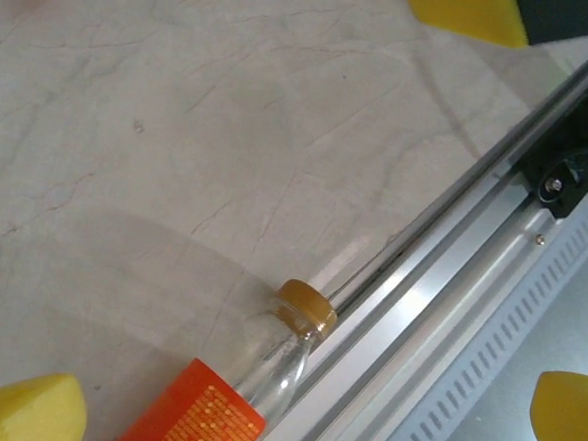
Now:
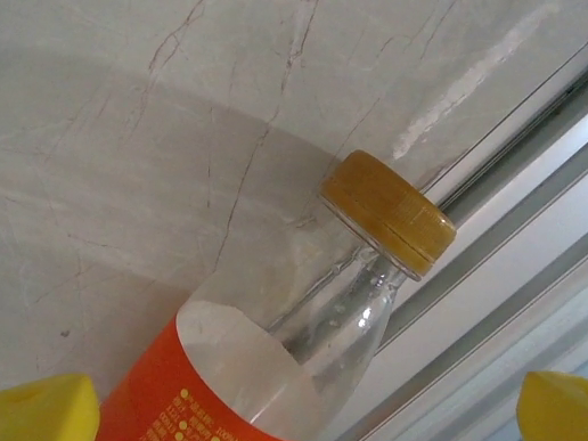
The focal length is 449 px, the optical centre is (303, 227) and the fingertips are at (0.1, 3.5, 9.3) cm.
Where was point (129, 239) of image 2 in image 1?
[158, 324]
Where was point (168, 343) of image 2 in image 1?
[197, 366]
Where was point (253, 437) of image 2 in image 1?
[246, 409]
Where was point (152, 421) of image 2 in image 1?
[190, 405]
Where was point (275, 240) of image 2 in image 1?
[239, 328]
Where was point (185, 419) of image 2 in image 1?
[211, 401]
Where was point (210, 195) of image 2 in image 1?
[209, 301]
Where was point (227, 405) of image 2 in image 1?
[234, 390]
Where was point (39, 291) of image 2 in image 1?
[91, 354]
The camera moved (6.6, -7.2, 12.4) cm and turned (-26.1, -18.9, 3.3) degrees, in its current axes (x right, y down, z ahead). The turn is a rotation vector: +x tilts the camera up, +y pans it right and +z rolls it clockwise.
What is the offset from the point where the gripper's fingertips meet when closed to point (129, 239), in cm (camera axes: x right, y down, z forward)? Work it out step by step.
Same point in image 1: (158, 324)
Lens distortion: small
Without the rotation = (158, 324) rotated by (26.1, 18.9, -3.3) degrees = (313, 118)
Parallax in x = 313 - 129 = 184 px
Pixels from centre = 313 - 303 = 10 px
Depth = (focal length * move right - pixels from centre * move ahead) / parallax = (449 * 6.6 - 10 * 12.4) / 184 = (2963.4 - 124) / 184 = 2839.4 / 184 = 15.4 cm
Right of the camera = (x - centre x) * depth / focal length = (129 - 303) * 15.4 / 449 = -6.0 cm
Down from the camera = (y - centre y) * depth / focal length = (239 - 227) * 15.4 / 449 = 0.4 cm
Offset = (right, down, depth) - fingertips = (-6.0, 0.4, 15.4) - (0.1, 3.5, 9.3) = (-6.1, -3.1, 6.1) cm
Between the fingers? no
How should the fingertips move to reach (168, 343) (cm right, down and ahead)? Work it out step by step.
Same point in image 1: (197, 366)
Lens distortion: small
Without the rotation = (197, 366) rotated by (26.1, 18.9, -3.3) degrees = (352, 156)
Parallax in y = 156 - 343 = -187 px
Pixels from centre = 156 - 227 = -71 px
Depth = (focal length * move down - pixels from centre * move ahead) / parallax = (449 * (-7.2) - (-71) * 12.4) / (-187) = (-3232.8 - (-880.4)) / (-187) = -2352.4 / (-187) = 12.6 cm
Right of the camera = (x - centre x) * depth / focal length = (168 - 303) * 12.6 / 449 = -3.8 cm
Down from the camera = (y - centre y) * depth / focal length = (343 - 227) * 12.6 / 449 = 3.3 cm
Offset = (right, down, depth) - fingertips = (-3.8, 3.3, 12.6) - (0.1, 3.5, 9.3) = (-3.9, -0.2, 3.3) cm
Between the fingers? no
